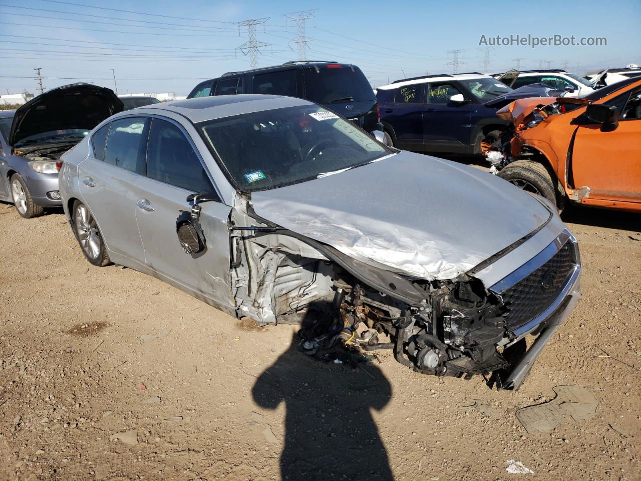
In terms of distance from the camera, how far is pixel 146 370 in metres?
3.47

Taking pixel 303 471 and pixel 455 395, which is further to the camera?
pixel 455 395

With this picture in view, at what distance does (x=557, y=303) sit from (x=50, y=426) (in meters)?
3.19

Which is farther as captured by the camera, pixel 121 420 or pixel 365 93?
pixel 365 93

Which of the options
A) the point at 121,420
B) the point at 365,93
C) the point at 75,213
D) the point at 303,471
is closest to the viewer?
the point at 303,471

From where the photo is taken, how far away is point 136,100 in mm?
14141

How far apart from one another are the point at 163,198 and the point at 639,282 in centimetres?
406

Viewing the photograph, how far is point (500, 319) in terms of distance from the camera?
266 centimetres

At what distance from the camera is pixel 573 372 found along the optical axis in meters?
3.08

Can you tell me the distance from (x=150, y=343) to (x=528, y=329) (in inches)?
110

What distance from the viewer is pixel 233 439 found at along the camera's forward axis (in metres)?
2.74

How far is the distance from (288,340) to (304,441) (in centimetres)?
106

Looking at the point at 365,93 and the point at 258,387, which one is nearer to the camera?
the point at 258,387

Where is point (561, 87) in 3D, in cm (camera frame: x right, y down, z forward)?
(596, -378, 1179)

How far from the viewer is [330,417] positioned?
112 inches

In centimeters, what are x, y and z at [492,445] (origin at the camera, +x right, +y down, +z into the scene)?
(93, 110, 256)

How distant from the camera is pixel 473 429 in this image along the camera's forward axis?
8.80 feet

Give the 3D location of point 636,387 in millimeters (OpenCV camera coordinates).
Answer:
(1915, 887, 2881)

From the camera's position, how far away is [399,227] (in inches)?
107

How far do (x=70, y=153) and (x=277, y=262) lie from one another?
325 cm

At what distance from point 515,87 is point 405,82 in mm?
5100

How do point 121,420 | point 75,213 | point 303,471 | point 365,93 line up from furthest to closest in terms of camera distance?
point 365,93 → point 75,213 → point 121,420 → point 303,471

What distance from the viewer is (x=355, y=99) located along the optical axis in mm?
8164
